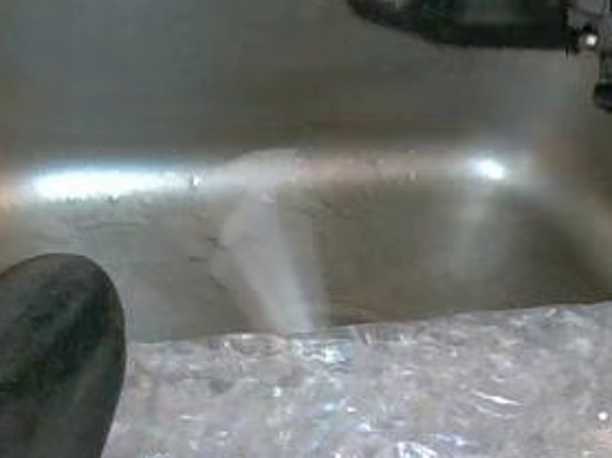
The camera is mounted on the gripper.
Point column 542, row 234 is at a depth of 0.505 m.
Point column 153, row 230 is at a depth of 0.454 m.
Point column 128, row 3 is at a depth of 0.413 m.
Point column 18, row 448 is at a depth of 0.074 m.
